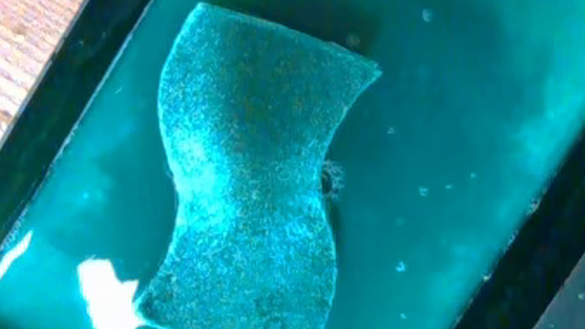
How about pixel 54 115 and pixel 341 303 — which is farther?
pixel 341 303

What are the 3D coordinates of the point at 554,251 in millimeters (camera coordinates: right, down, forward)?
(101, 34, 208)

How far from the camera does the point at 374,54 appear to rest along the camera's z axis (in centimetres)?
22.0

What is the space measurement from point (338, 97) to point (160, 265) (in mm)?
95

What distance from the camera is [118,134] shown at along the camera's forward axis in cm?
21.6

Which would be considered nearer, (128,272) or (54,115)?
(54,115)

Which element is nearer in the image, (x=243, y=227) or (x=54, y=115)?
(x=54, y=115)

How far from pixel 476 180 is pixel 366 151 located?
4.9cm

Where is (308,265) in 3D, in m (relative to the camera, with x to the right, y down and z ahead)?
(0.007, 0.041, 0.225)

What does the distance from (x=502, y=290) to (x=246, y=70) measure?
5.27 inches

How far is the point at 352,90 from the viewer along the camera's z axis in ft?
0.716

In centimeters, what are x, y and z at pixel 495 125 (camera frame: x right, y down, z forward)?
(8.3, -1.6, 22.6)

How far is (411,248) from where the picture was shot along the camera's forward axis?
229mm

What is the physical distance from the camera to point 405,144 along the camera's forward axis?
0.224 meters

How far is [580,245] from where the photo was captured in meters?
0.198

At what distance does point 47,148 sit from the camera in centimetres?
20.5

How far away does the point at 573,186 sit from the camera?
0.218 m

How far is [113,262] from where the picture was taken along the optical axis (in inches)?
8.68

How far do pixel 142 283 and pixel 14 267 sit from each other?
47 mm

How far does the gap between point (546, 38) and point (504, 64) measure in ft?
0.066

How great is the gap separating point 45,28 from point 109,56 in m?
0.027
